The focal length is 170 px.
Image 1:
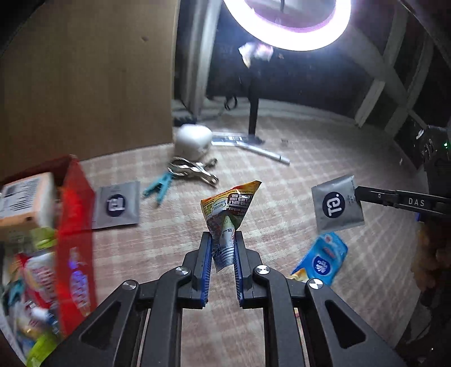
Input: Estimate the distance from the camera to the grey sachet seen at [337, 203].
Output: Roughly 19.2 centimetres from the viewpoint.
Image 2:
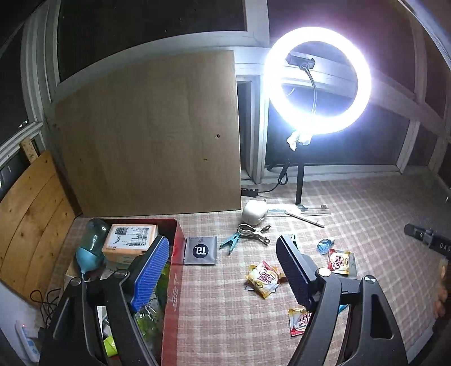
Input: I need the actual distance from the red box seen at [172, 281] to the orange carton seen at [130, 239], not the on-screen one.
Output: About 12.3 centimetres, straight-line.
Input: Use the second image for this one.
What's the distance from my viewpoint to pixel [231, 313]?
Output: I'd say 26.8 centimetres.
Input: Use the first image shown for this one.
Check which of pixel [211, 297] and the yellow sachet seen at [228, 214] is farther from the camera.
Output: I'd go with pixel [211, 297].
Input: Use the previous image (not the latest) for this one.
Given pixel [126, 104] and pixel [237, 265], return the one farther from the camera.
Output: I think pixel [126, 104].
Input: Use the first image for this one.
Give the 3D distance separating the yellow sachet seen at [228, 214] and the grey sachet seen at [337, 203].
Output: That's roughly 16.5 centimetres.
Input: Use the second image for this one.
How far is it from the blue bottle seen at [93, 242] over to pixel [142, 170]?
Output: My estimate is 22.1 centimetres.
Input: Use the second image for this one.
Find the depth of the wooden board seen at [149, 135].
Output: Approximately 37.2 centimetres.
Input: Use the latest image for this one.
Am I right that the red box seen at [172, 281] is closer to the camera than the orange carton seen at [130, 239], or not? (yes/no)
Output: yes
